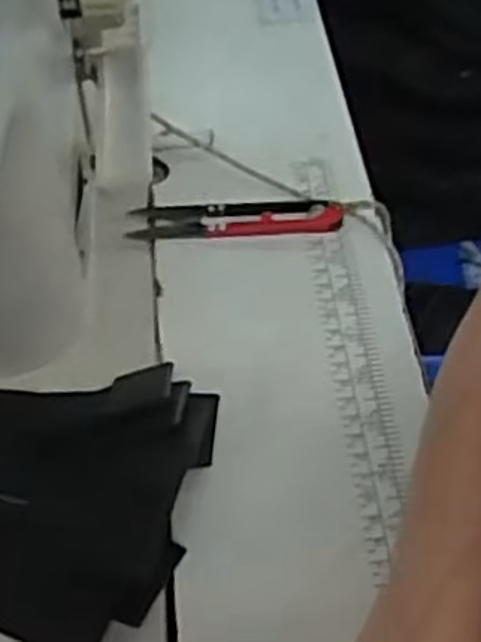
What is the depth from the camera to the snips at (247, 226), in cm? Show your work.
Edges: (129, 232), (342, 223)
Real size across the view ≈ 10.5 cm
Size in pixels = √((342 - 129)² + (232 - 223)²) = 213 px
Focal length ≈ 1020 px
Distance = focal length × real size / size in pixels = 1020 × 10.5 / 213 = 50.3 cm
